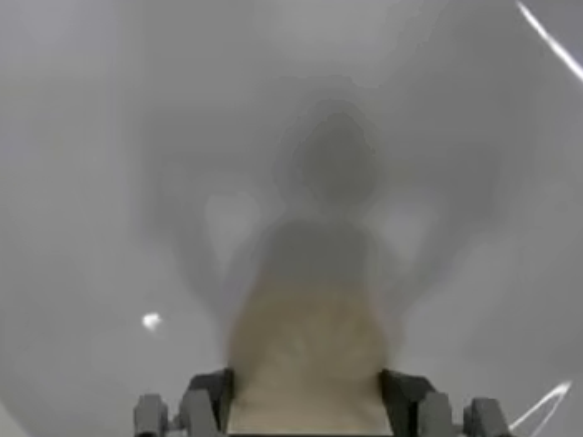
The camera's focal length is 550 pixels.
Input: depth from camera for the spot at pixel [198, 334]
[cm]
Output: 25.8 centimeters.
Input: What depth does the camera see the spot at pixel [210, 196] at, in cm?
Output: 25.7 centimeters.
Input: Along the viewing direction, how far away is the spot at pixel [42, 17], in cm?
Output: 23.5 centimeters.
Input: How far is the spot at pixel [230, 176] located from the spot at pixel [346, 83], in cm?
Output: 7.0 centimeters.
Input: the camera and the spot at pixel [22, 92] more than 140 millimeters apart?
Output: Yes.
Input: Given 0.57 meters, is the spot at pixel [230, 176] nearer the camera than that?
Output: Yes.
